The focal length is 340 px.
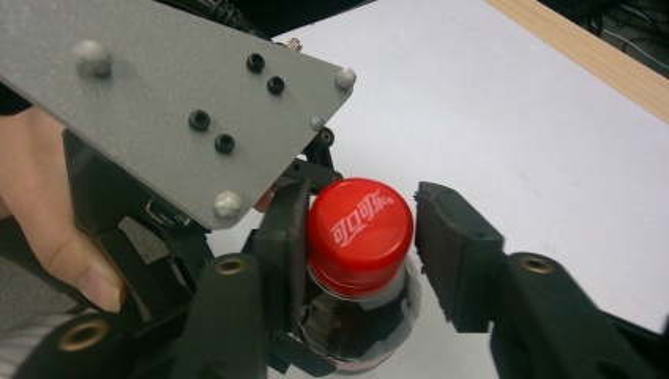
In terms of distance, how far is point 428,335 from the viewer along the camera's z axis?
268 mm

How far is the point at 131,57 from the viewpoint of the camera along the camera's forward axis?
6.2 cm

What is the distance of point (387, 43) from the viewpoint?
0.456 meters

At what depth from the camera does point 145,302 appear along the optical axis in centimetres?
9.5

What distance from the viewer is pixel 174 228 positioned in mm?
100

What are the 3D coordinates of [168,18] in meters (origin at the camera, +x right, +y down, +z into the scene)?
(-0.032, -0.033, 0.066)

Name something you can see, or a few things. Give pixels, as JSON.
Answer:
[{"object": "red cap", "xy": [360, 228]}]

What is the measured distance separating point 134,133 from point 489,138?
37.0 cm

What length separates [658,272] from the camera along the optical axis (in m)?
0.285

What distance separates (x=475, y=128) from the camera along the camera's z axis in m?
0.375

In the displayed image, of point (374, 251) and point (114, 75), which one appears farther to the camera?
point (374, 251)

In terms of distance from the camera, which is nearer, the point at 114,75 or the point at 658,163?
the point at 114,75

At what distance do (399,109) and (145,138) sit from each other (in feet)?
1.180

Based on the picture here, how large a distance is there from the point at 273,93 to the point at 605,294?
1.077ft

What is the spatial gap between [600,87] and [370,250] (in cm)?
44.8

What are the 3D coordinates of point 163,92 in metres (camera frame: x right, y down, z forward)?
(-0.032, -0.018, 0.064)

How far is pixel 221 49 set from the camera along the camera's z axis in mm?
69

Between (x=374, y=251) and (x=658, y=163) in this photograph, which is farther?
(x=658, y=163)
